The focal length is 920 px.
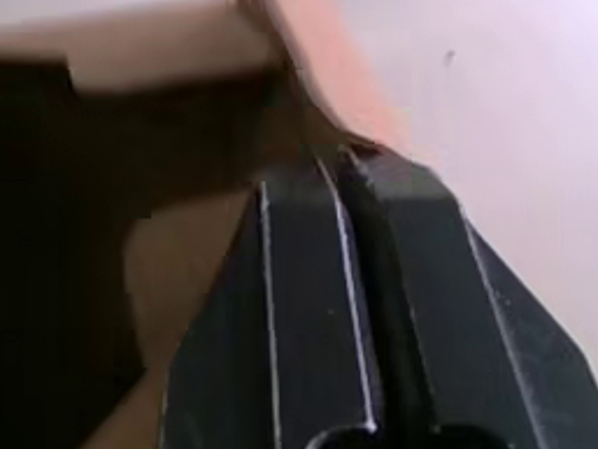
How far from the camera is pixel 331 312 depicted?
0.221 ft

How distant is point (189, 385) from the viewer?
2.54 inches

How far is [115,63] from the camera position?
5.63 inches

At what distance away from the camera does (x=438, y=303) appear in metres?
0.068

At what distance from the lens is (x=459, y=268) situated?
0.071 metres

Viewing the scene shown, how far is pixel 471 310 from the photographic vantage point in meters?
0.068

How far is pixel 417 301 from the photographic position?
6.8 centimetres

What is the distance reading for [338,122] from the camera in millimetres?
105

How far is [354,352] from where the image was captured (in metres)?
0.065
